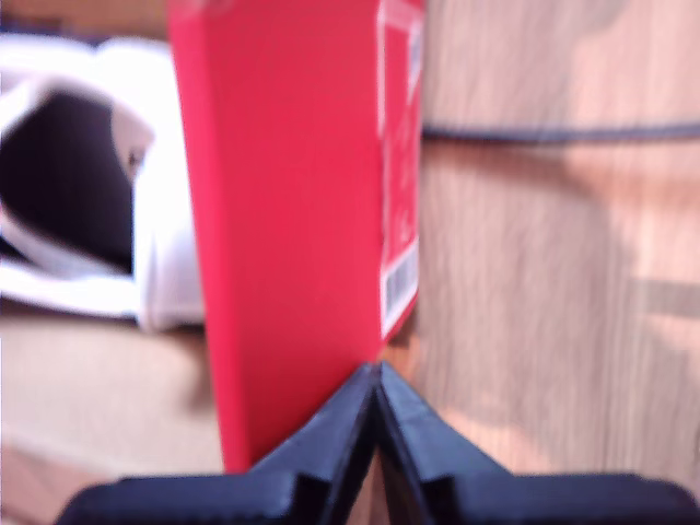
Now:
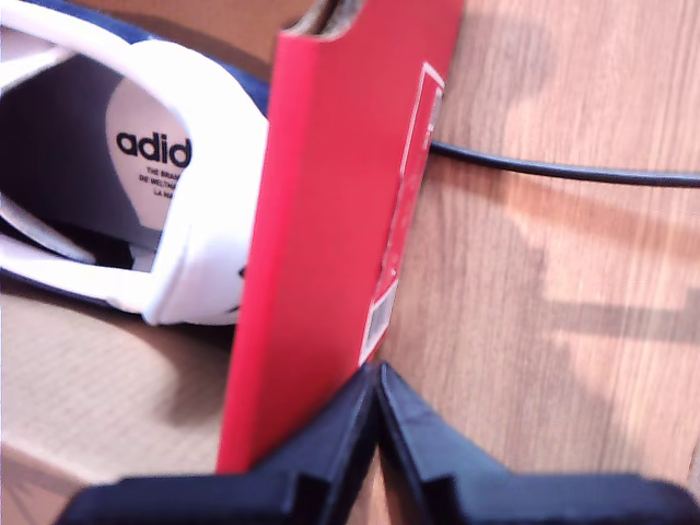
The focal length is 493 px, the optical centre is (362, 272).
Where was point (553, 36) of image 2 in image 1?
[504, 34]
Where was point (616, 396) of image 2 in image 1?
[613, 387]
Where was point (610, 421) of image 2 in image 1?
[609, 413]
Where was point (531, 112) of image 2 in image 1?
[491, 113]
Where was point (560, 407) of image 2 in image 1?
[559, 400]
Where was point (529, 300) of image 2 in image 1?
[515, 298]
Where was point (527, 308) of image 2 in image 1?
[514, 307]
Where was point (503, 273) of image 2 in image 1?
[486, 275]
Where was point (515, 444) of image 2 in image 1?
[520, 438]
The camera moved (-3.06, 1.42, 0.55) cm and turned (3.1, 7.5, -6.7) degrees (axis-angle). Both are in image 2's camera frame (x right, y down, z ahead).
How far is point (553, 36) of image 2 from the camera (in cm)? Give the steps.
Match in image 1: (504, 34)
Lens distortion: small
Without the rotation = (504, 34) rotated by (-3.1, -7.5, 6.7) degrees = (458, 86)
Disparity in x = 458 - 553 = -95 px
Pixels from centre = 458 - 362 = 96 px
Depth = (focal length * move right - pixels from centre * move ahead) / disparity = (493 * (-3.06) - 96 * 0.55) / (-95) = (-1508.58 - 52.8) / (-95) = -1561.38 / (-95) = 16.4 cm
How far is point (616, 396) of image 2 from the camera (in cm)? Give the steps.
Match in image 1: (613, 387)
Lens distortion: small
Without the rotation = (613, 387) rotated by (-3.1, -7.5, 6.7) degrees = (524, 432)
Disparity in x = 524 - 616 = -92 px
Pixels from centre = 524 - 362 = 162 px
Depth = (focal length * move right - pixels from centre * move ahead) / disparity = (493 * (-3.06) - 162 * 0.55) / (-92) = (-1508.58 - 89.1) / (-92) = -1597.68 / (-92) = 17.4 cm
